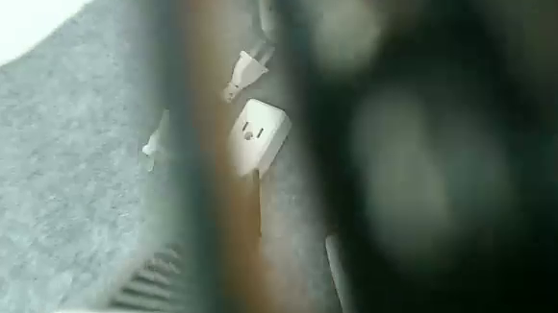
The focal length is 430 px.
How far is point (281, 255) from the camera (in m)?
0.258
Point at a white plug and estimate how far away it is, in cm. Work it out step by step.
Pixel: (262, 128)
Edge pixels: (232, 127), (277, 151)
Span in the image = sqrt((277 - 232)^2 + (151 - 127)^2) = 51 px
Actual span ≈ 3.4 cm
Distance = focal length * actual span / span in the image = 430 * 3.4 / 51 = 28.7 cm
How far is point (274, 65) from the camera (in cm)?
31.0
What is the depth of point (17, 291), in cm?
29.9
